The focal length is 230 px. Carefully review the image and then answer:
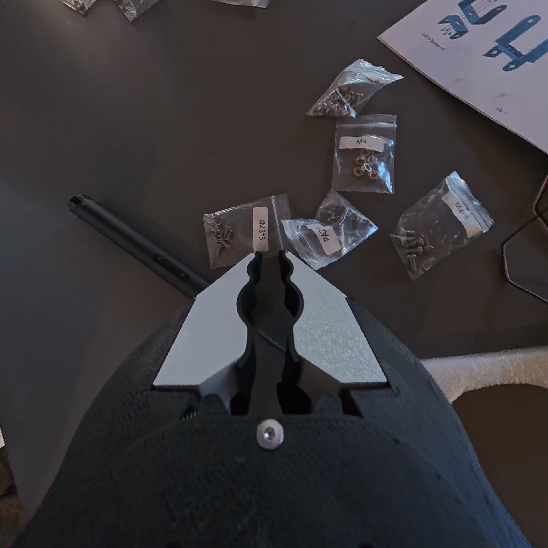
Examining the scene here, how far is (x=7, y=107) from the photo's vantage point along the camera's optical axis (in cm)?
21.1

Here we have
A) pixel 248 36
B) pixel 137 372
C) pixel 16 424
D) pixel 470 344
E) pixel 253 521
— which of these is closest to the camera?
pixel 253 521

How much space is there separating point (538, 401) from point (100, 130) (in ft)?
1.149

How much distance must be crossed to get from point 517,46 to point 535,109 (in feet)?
0.176

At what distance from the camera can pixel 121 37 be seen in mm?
209

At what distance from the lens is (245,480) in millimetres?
44

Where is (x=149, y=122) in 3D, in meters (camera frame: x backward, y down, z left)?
(-0.188, -0.124, 0.101)

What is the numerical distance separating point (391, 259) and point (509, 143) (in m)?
0.109

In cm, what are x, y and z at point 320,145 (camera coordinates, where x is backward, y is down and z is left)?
(-16.6, -9.2, -3.3)

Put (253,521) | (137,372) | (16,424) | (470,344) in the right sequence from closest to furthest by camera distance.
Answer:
(253,521) → (137,372) → (470,344) → (16,424)

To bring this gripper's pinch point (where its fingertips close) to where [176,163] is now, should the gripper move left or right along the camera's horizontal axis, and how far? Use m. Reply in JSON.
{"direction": "left", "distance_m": 0.074}

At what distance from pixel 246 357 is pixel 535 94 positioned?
0.777ft

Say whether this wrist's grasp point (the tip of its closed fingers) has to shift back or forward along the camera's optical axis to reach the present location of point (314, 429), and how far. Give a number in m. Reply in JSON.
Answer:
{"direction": "back", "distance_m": 0.102}

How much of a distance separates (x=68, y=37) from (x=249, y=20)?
0.577 feet

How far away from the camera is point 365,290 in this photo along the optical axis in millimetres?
144

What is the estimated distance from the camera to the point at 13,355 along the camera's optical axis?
6.50 inches

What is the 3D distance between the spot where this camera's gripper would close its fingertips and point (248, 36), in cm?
18.9

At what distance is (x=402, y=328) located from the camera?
138 millimetres

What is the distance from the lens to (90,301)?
16.6 cm

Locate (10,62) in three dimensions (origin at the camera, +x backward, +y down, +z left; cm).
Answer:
(-22.1, -20.4, 25.3)

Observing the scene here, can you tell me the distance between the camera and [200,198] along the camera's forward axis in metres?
0.170

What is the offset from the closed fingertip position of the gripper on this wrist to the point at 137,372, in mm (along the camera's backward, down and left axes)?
(86, 42, 38)

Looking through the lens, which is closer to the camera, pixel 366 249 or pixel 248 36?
pixel 366 249

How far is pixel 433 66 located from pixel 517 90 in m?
0.055

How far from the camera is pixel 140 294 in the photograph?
0.531 ft

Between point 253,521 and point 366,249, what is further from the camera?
point 366,249
